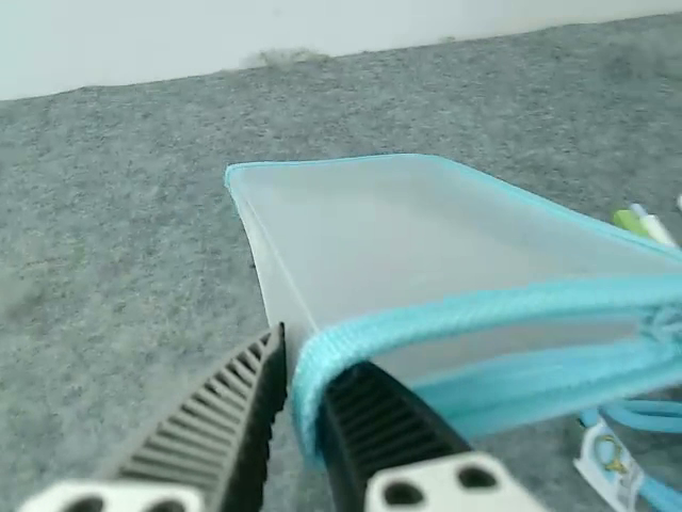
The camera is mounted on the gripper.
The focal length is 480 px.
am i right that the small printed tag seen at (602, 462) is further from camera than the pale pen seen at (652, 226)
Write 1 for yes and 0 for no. 0
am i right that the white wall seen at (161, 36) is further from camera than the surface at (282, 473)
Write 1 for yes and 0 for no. 1
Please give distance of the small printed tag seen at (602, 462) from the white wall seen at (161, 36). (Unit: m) 0.406 metres
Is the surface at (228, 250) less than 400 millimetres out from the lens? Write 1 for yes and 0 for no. 1
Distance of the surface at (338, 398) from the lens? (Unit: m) 0.101 metres
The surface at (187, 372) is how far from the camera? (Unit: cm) 22.1 centimetres
